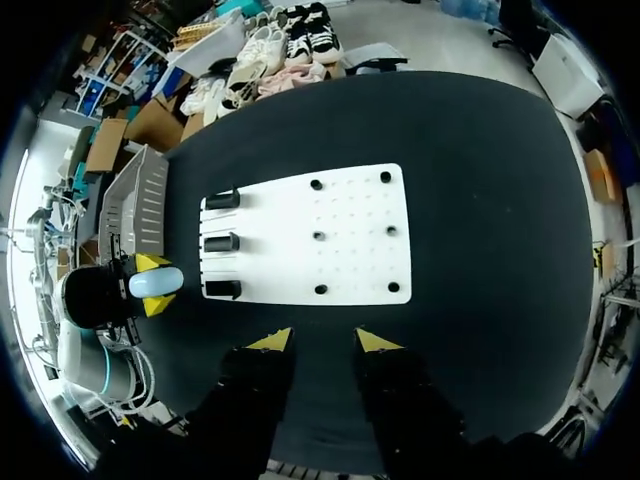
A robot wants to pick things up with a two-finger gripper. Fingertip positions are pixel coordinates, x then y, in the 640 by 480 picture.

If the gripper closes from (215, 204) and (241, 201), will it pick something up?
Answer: No

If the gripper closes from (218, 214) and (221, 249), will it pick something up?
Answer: No

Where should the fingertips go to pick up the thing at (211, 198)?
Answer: [[227, 189], [227, 217]]

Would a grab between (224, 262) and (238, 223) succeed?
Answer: Yes

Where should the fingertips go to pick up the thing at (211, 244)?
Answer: [[228, 230], [229, 259]]

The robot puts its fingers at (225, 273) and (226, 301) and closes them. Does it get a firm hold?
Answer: Yes

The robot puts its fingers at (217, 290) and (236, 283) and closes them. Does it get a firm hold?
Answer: No

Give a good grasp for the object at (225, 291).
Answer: [[227, 272], [228, 301]]

